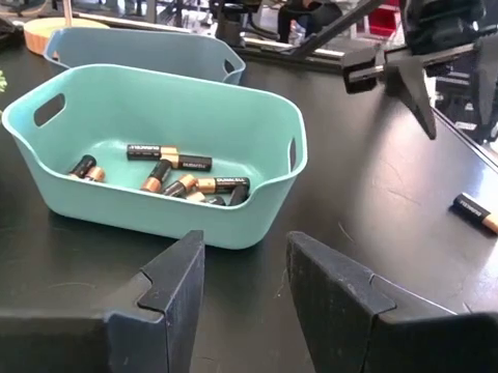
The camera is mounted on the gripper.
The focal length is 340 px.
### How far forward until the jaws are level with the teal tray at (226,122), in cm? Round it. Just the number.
24

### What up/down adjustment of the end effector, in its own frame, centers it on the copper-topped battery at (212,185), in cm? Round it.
down 5

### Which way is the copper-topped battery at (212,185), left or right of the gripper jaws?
left

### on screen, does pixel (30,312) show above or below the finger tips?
below

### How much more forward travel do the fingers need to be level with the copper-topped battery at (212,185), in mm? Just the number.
207

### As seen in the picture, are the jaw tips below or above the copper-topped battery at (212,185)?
below

